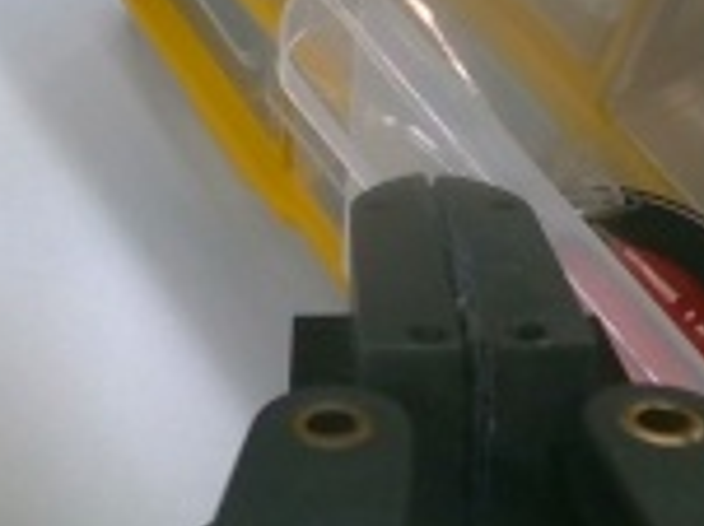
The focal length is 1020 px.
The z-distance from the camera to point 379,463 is 71 mm.
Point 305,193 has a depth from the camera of 414 mm.
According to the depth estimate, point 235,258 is 429 mm from the camera.
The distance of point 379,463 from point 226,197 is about 378 mm.
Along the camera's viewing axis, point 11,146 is 447 mm out.
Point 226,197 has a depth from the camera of 442 mm.
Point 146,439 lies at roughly 392 mm from the camera.
